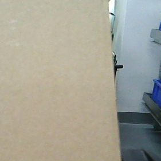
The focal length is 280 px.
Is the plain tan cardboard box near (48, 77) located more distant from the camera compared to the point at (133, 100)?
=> No.
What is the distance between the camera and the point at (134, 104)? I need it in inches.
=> Around 98 inches.
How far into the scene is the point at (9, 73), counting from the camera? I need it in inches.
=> Roughly 4 inches.
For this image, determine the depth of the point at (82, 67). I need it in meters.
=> 0.09 meters.
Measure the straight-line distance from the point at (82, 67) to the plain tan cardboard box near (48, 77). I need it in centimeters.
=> I'd say 1 centimeter.
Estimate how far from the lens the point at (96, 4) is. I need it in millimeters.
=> Roughly 99 millimeters from the viewpoint.
